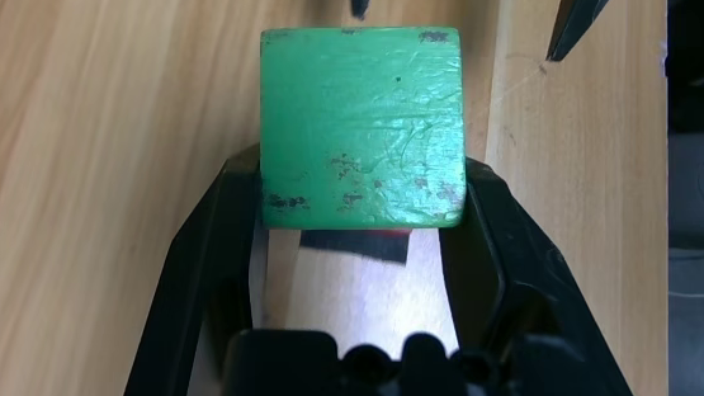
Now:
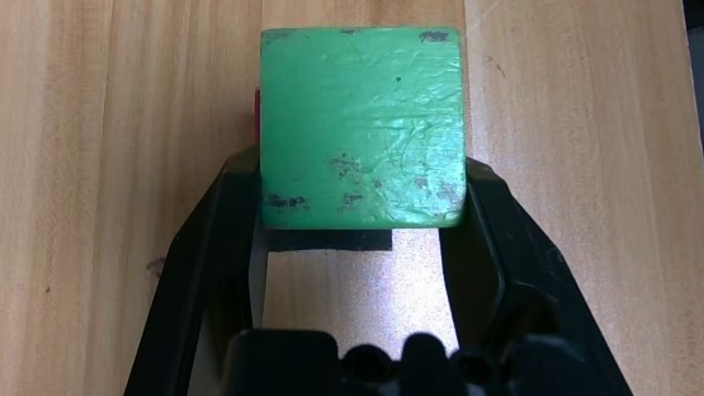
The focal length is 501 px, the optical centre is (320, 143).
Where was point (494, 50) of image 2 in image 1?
[509, 122]
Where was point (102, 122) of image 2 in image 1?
[195, 126]
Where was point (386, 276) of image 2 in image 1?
[396, 285]
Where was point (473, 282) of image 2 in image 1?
on the gripper
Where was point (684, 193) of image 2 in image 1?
[648, 262]
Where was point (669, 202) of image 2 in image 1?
[634, 267]
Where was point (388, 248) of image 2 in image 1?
[402, 263]
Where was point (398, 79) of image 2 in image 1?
moved
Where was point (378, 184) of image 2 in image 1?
moved
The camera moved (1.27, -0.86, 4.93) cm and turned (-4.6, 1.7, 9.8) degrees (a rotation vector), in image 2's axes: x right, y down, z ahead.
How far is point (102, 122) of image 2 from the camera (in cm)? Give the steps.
Match in image 1: (195, 126)
Lens distortion: small
Without the rotation = (195, 126) rotated by (4.6, -1.7, -9.8) degrees = (174, 109)
Disparity in x = 174 - 102 = 72 px
Pixels from centre = 174 - 320 = -146 px
Depth = (focal length × move right - pixels from centre × move ahead) / disparity = (501 × 1.27 - (-146) × 4.93) / 72 = (636.27 - (-719.78)) / 72 = 1356.05 / 72 = 18.8 cm
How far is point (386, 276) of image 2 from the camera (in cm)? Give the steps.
Match in image 1: (396, 285)
Lens distortion: small
Without the rotation = (396, 285) rotated by (4.6, -1.7, -9.8) degrees = (399, 229)
Disparity in y = 229 - 276 = -47 px
Pixels from centre = 229 - 143 = 86 px
Depth = (focal length × move down - pixels from centre × move ahead) / disparity = (501 × (-0.86) - 86 × 4.93) / (-47) = (-430.86 - 423.98) / (-47) = -854.84 / (-47) = 18.2 cm
